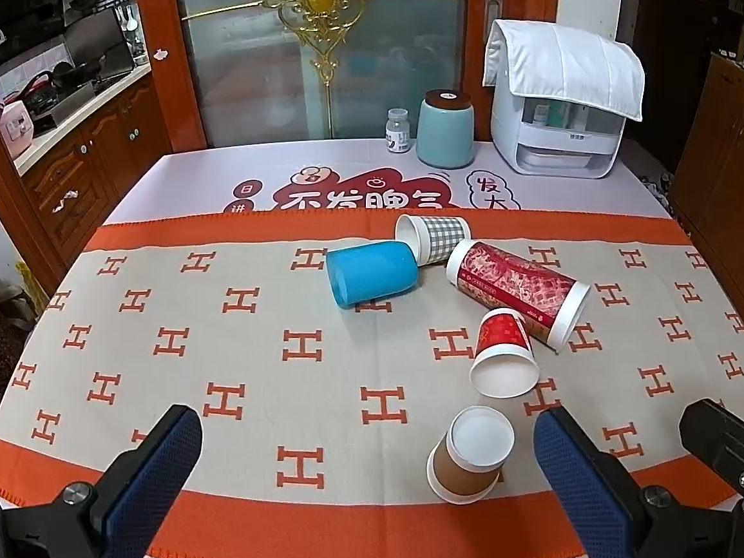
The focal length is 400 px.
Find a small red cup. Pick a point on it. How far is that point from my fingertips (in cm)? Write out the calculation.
Where the fingertips would meet: pixel (362, 401), depth ≈ 13.1 cm
Small red cup: pixel (502, 354), depth ≈ 37.1 cm
Ahead = object depth - fingertip depth = 37.1 - 13.1 = 24.0 cm
Right of the fingertips ≈ 13.8 cm
Down from the fingertips ≈ 2.1 cm
Distance = sqrt(ahead^2 + right^2 + down^2) = sqrt(24.0^2 + 13.8^2 + 2.1^2) = 27.8 cm
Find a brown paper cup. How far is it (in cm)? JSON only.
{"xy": [469, 464], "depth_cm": 28.7}
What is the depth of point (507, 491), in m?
0.340
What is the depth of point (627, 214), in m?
0.645
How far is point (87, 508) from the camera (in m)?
0.062
